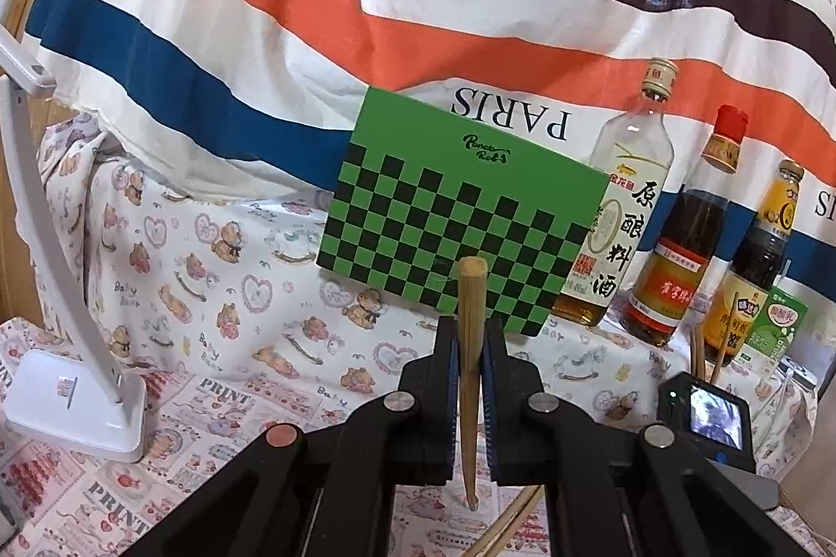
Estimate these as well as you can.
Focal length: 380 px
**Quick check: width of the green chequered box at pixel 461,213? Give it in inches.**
6.8 inches.

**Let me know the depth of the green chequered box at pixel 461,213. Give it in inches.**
9.8 inches.

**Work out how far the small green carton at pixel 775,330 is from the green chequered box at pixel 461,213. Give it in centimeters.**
42.7 centimeters.

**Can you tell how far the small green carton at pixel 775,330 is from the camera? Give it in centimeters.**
34.4 centimeters.

